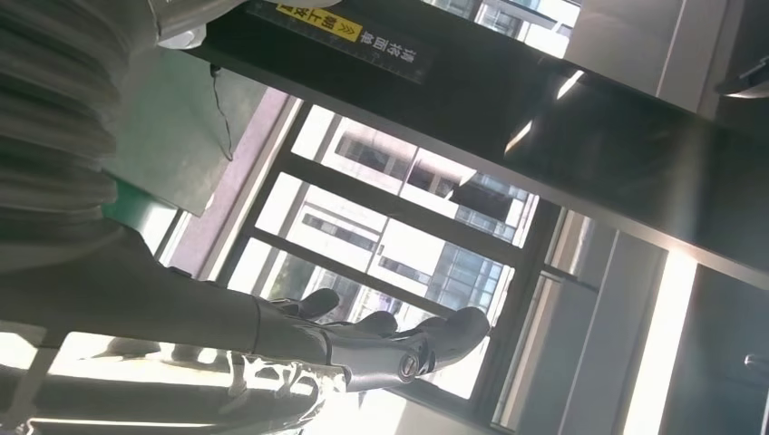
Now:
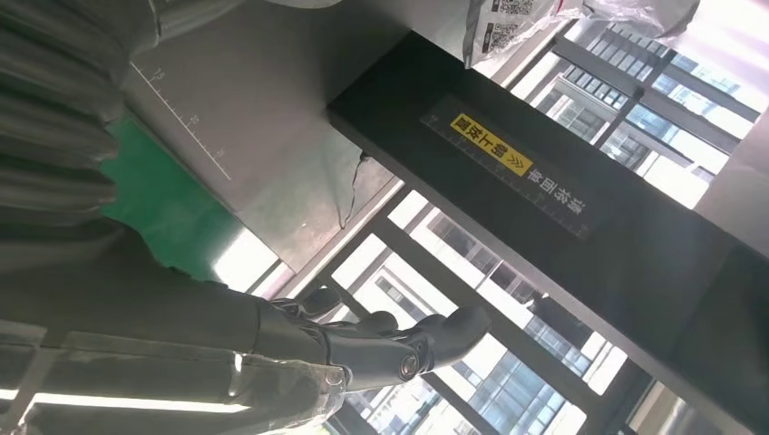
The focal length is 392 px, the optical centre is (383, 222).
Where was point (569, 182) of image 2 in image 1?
[397, 36]
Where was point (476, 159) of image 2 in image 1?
[309, 35]
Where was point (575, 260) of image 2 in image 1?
[418, 103]
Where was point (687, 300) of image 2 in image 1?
[512, 108]
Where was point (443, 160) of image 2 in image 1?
[279, 46]
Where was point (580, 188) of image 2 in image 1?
[408, 39]
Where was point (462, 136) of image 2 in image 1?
[290, 17]
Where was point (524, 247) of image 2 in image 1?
[373, 105]
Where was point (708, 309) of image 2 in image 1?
[529, 111]
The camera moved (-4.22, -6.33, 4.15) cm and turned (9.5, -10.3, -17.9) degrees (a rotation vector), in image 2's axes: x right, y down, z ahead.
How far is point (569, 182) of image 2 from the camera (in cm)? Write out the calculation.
Same point in image 1: (397, 36)
Lens distortion: small
Corrected for the turn = (397, 36) rotated by (-9.5, 10.3, 17.9) degrees = (511, 128)
Disparity in x = 511 - 569 = -58 px
Pixels from centre = 511 - 383 = 128 px
Depth = (focal length * move right - pixels from centre * move ahead) / disparity = (392 * (-4.22) - 128 * 4.15) / (-58) = (-1654.24 - 531.2) / (-58) = -2185.44 / (-58) = 37.7 cm
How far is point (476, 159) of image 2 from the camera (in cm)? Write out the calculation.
Same point in image 1: (309, 35)
Lens distortion: small
Corrected for the turn = (309, 35) rotated by (-9.5, 10.3, 17.9) degrees = (429, 108)
Disparity in y = 108 - 159 = -51 px
Pixels from centre = 108 - 222 = -114 px
Depth = (focal length * move down - pixels from centre * move ahead) / disparity = (392 * (-6.33) - (-114) * 4.15) / (-51) = (-2481.36 - (-473.1)) / (-51) = -2008.26 / (-51) = 39.4 cm
